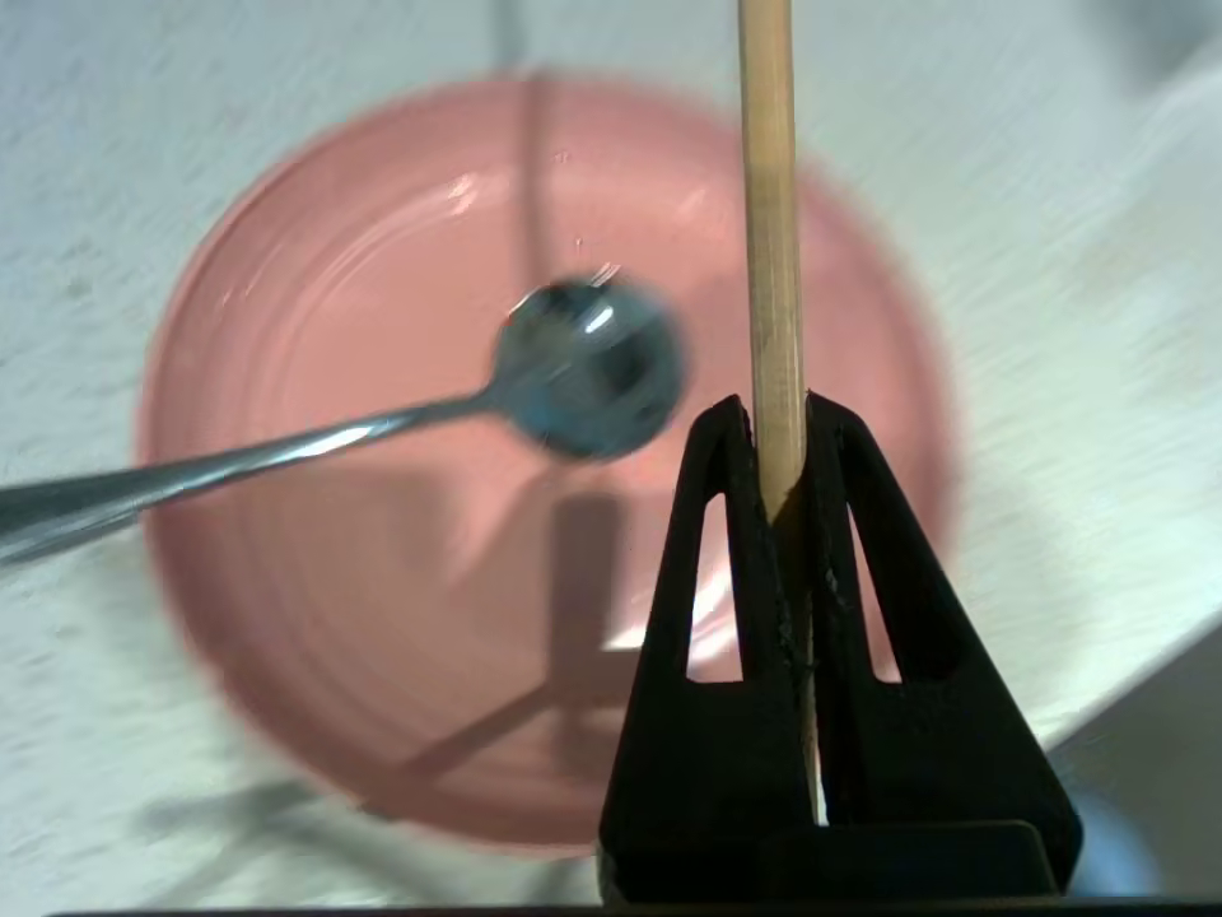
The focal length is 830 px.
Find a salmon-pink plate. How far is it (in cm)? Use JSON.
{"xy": [330, 611], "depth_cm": 19.9}
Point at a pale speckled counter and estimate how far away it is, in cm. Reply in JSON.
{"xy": [27, 191], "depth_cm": 22.0}
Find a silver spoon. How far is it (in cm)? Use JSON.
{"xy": [280, 450], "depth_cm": 20.2}
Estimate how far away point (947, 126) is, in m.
0.27
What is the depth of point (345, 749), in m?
0.18
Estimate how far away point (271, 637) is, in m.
0.19
